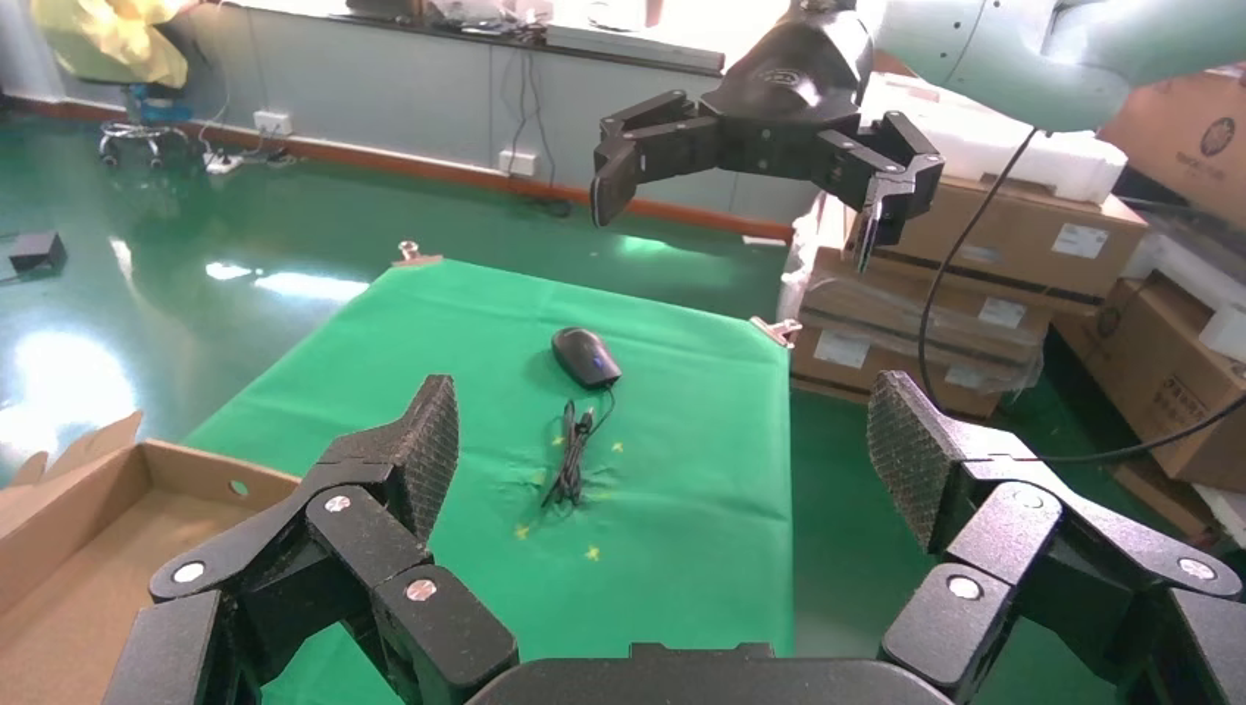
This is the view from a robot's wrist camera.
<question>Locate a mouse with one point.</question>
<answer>(588, 357)</answer>
